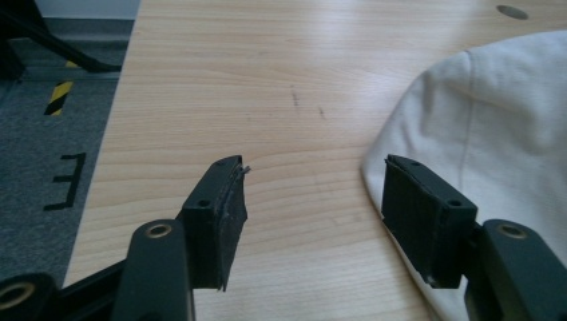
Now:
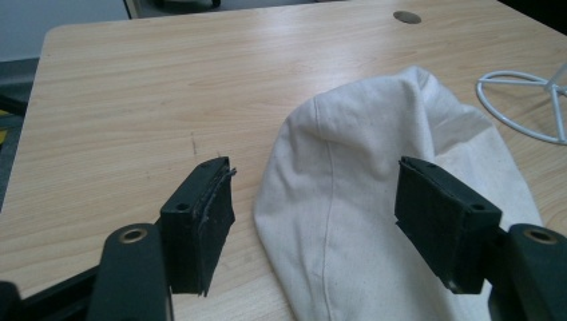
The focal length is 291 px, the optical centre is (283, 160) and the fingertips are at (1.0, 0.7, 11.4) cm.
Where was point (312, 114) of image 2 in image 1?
[466, 66]
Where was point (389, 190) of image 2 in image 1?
[548, 166]
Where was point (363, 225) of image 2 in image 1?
[505, 201]
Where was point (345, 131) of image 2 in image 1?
[508, 89]
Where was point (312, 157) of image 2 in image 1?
[445, 119]
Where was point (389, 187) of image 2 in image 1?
[548, 162]
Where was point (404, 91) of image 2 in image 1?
out of view
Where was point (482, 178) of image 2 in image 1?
out of view
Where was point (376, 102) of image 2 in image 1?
[558, 57]
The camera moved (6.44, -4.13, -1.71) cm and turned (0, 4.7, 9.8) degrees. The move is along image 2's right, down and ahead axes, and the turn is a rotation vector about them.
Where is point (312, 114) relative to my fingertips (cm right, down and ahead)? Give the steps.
Same point in image 1: (466, 66)
Lens distortion: small
Without the rotation = (466, 66) rotated by (0, -4.7, -9.8) degrees = (417, 44)
Shift in x = 417 - 312 = 105 px
Pixels from centre = 417 - 283 = 134 px
Depth = (focal length * move right - pixels from centre * move ahead) / shift = (291 * 6.44 - 134 * (-1.71)) / 105 = (1874.04 - (-229.14)) / 105 = 2103.18 / 105 = 20.0 cm
Right of the camera = (x - centre x) * depth / focal length = (312 - 283) * 20.0 / 291 = 2.0 cm
Down from the camera = (y - centre y) * depth / focal length = (114 - 160) * 20.0 / 291 = -3.2 cm
From the fingertips = (right, down, depth) - fingertips = (2.0, -3.2, 20.0) - (1.0, 0.7, 11.4) = (1.0, -3.9, 8.6) cm
Would closing now pinch that exact spot? no
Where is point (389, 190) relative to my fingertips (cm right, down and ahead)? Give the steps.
Same point in image 1: (548, 166)
Lens distortion: small
Without the rotation = (548, 166) rotated by (0, -4.7, -9.8) degrees = (505, 125)
Shift in x = 505 - 389 = 116 px
Pixels from centre = 505 - 283 = 222 px
Depth = (focal length * move right - pixels from centre * move ahead) / shift = (291 * 6.44 - 222 * (-1.71)) / 116 = (1874.04 - (-379.62)) / 116 = 2253.66 / 116 = 19.4 cm
Right of the camera = (x - centre x) * depth / focal length = (389 - 283) * 19.4 / 291 = 7.1 cm
Down from the camera = (y - centre y) * depth / focal length = (190 - 160) * 19.4 / 291 = 2.0 cm
From the fingertips = (right, down, depth) - fingertips = (7.1, 2.0, 19.4) - (1.0, 0.7, 11.4) = (6.1, 1.3, 8.0) cm
Would closing now pinch that exact spot? no
